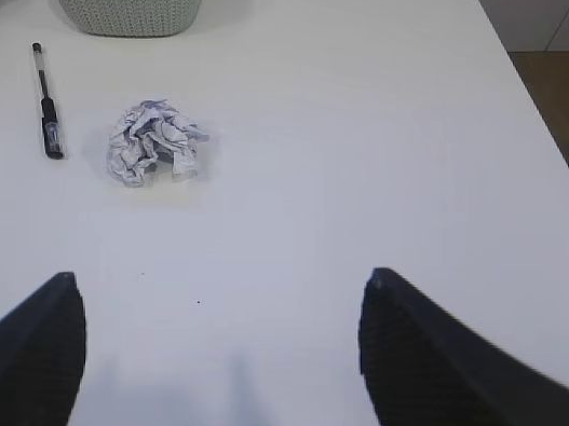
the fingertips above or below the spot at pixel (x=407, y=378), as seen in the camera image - Above
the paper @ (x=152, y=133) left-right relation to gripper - Left
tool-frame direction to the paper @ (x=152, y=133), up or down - Down
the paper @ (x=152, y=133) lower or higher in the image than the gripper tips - Higher
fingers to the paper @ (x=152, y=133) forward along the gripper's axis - 27 centimetres
